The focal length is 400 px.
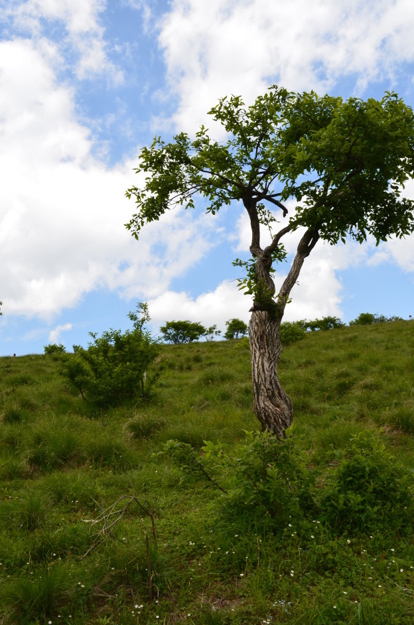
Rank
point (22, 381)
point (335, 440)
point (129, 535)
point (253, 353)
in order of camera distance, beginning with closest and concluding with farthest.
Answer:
point (129, 535) → point (253, 353) → point (335, 440) → point (22, 381)

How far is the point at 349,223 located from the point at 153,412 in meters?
6.35

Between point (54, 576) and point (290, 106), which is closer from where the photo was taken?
point (54, 576)

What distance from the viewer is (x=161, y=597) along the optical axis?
3849 millimetres

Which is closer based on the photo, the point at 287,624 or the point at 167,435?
the point at 287,624

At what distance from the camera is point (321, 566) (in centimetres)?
409

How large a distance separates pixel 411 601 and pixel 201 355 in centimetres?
1496

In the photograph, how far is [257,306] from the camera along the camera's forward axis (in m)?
6.55

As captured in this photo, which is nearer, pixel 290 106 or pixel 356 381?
pixel 290 106

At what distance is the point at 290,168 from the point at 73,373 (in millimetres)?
8418

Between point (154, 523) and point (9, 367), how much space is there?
1505 centimetres

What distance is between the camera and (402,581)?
3782 mm

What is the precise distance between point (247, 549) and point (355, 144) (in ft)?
18.6

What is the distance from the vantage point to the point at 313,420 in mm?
9030

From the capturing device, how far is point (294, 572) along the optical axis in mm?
3962

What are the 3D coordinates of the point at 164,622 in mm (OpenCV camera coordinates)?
(-375, 2768, 3549)

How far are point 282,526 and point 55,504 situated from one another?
3.34 m

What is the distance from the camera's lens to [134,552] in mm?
4267

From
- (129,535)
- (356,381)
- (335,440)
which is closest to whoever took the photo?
(129,535)

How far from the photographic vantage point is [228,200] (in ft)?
26.0

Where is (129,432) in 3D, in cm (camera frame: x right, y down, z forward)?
(-168, 259, 862)

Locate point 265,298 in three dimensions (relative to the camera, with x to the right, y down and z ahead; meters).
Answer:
(0.94, -0.23, 6.33)

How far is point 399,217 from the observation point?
6.82 metres
